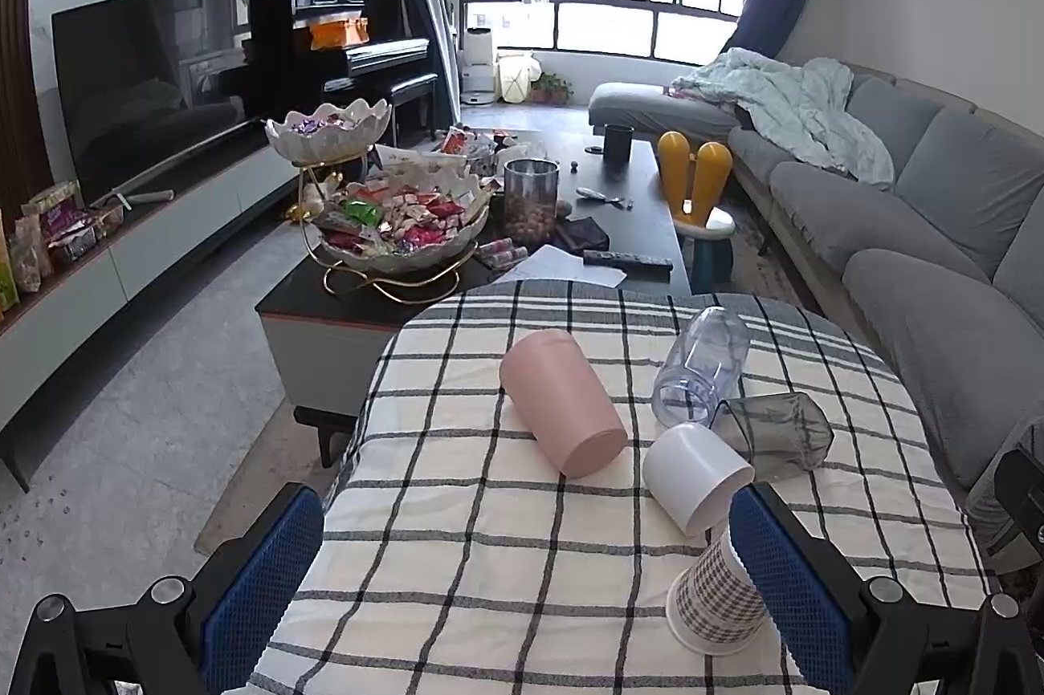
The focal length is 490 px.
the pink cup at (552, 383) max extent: 12.1 cm
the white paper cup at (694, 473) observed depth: 31.6 cm
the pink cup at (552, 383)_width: 6.7 cm
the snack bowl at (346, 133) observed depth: 59.8 cm
